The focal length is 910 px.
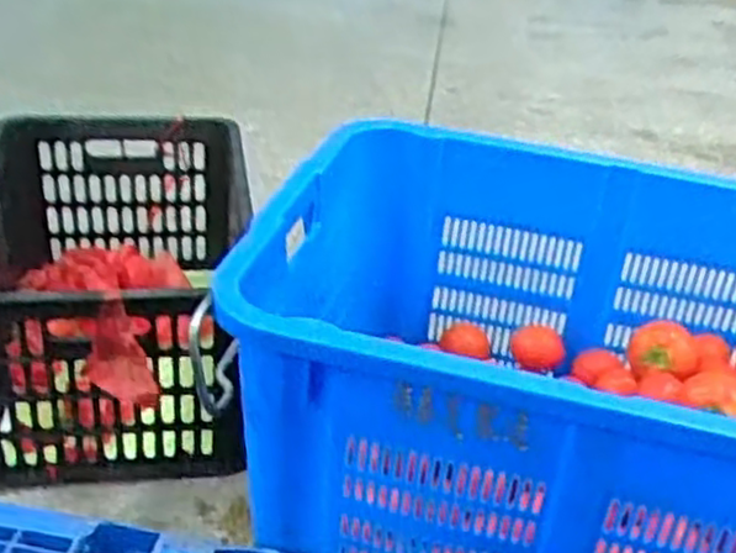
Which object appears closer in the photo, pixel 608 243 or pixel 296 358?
pixel 296 358

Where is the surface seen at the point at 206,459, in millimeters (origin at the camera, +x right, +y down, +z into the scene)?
(-193, 218, 1082)

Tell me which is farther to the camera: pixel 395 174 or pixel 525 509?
pixel 395 174

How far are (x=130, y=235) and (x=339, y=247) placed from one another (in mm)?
543

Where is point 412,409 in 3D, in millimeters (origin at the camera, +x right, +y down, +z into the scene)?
(37, 111, 755)

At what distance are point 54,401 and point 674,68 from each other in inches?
81.24

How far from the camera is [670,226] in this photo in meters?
1.069

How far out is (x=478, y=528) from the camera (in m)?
0.814

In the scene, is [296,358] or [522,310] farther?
[522,310]

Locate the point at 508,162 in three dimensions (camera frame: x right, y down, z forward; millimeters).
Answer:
(168, -137, 1083)

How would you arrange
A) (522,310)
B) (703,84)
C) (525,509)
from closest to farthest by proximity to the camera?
1. (525,509)
2. (522,310)
3. (703,84)

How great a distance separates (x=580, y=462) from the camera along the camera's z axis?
0.723 meters

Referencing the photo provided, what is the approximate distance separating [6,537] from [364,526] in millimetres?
322

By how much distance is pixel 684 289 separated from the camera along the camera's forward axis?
1.096 meters

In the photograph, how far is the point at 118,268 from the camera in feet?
4.461

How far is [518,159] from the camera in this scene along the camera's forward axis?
1.082 meters

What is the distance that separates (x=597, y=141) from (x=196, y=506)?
1.564 metres

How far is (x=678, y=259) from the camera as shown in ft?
3.549

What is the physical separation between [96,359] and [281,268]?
0.733 ft

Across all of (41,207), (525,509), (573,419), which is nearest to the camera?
(573,419)

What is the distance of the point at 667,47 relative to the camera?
266.6 cm

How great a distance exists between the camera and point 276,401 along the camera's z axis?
0.797 metres

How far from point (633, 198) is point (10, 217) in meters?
0.870
